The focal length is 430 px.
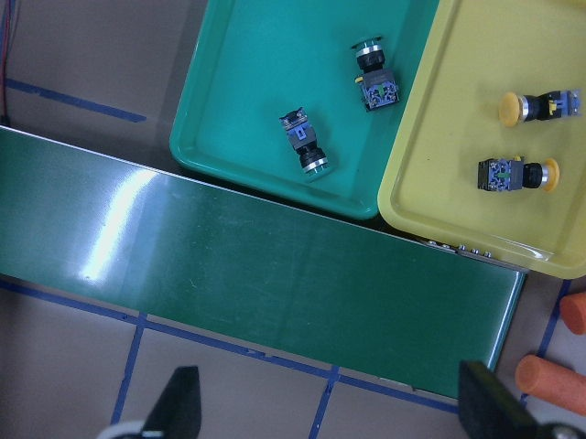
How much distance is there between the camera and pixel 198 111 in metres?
0.487

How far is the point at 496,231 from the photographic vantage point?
50.5cm

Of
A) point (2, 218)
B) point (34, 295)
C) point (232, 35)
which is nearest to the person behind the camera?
point (2, 218)

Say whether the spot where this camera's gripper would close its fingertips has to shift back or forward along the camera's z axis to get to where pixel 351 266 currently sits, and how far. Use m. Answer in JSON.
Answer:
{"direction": "forward", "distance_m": 0.280}

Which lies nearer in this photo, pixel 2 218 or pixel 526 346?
pixel 2 218

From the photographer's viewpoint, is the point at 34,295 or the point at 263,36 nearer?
the point at 263,36

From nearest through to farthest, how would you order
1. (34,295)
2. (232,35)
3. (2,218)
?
1. (2,218)
2. (232,35)
3. (34,295)

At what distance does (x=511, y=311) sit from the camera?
1.467 feet

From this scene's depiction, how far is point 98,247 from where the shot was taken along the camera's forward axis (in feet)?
1.440

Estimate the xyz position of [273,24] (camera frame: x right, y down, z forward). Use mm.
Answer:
(-25, -223, 485)

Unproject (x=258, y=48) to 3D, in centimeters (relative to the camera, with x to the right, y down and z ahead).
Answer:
(-4.1, -19.6, 48.7)

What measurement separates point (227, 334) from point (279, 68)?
303 millimetres

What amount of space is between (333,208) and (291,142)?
87 millimetres

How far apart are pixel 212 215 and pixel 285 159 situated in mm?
117

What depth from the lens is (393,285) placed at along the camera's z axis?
1.448ft

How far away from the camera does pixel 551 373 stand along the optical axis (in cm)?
49.7

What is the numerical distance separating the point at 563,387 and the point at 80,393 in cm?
58.4

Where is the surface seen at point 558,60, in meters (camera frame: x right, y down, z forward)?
(0.301, -0.182, 0.485)

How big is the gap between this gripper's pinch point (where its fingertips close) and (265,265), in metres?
0.284

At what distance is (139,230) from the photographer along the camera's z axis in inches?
17.23

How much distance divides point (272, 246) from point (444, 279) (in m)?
0.181

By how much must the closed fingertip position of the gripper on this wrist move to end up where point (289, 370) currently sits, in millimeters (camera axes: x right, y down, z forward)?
(-18, 129, 366)

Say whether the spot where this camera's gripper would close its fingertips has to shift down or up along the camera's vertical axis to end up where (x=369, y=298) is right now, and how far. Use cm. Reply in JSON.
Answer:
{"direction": "down", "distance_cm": 2.5}

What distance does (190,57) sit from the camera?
492 mm

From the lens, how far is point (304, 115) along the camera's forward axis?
46.0cm

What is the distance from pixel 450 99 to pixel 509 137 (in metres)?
0.083

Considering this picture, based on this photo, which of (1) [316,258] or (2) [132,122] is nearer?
(1) [316,258]
